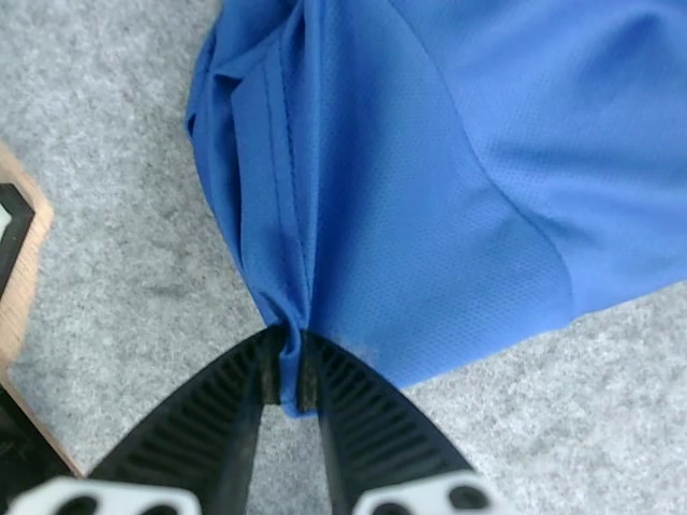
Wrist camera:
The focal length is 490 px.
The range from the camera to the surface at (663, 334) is 7 inches.
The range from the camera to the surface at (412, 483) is 3 inches.
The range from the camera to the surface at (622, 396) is 7 inches.
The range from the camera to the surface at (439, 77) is 6 inches.
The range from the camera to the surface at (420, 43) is 6 inches.
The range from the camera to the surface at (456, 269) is 6 inches.
